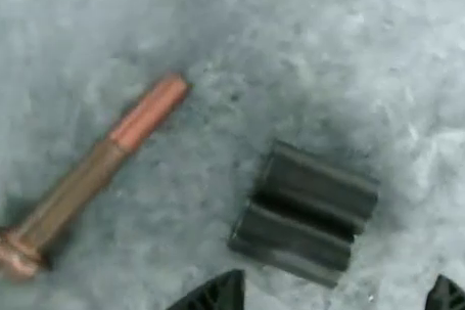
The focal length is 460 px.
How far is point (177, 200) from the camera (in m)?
0.139
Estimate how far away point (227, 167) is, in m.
0.142
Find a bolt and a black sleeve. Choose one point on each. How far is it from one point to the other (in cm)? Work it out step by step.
Bolt: pixel (86, 182), depth ≈ 13.0 cm
Black sleeve: pixel (305, 213), depth ≈ 13.3 cm
Difference in the image plane ≈ 6.2 cm
Depth difference = 13.3 - 13.0 = 0.3 cm
Distance = √(difference in the image plane² + depth difference²) = √(6.2² + 0.3²) = 6.2 cm
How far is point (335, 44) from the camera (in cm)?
14.9
